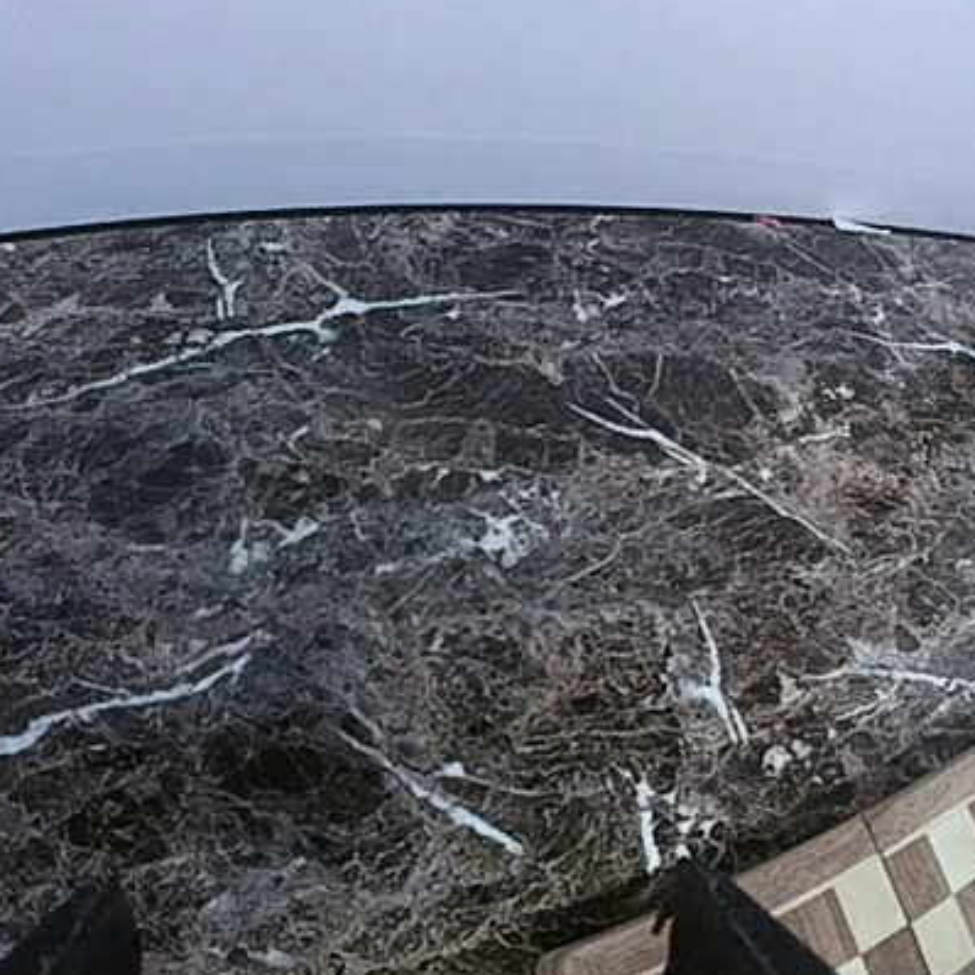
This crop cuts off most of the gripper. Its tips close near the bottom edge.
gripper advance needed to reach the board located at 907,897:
0.112 m
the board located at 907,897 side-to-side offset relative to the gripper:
Right 0.207 m
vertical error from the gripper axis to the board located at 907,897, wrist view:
Down 0.172 m
